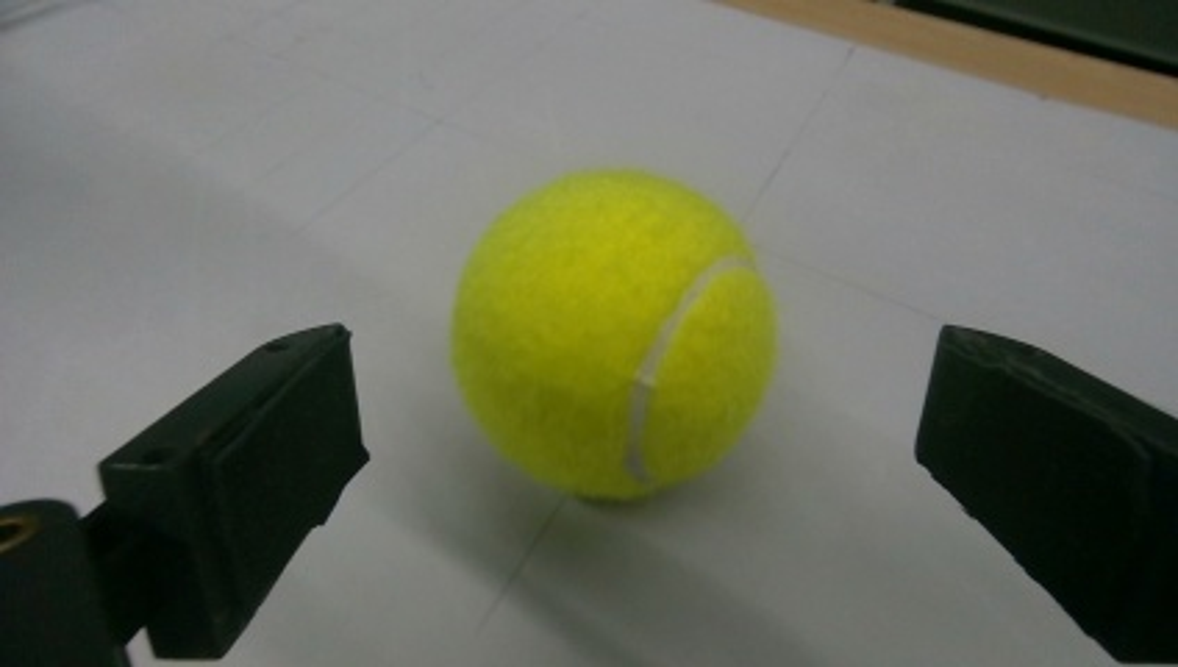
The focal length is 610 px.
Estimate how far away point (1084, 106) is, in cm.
24.5
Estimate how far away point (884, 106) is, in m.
0.24
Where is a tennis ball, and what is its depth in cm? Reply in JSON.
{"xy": [612, 334], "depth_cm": 9.7}
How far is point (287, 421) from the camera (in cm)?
7.4
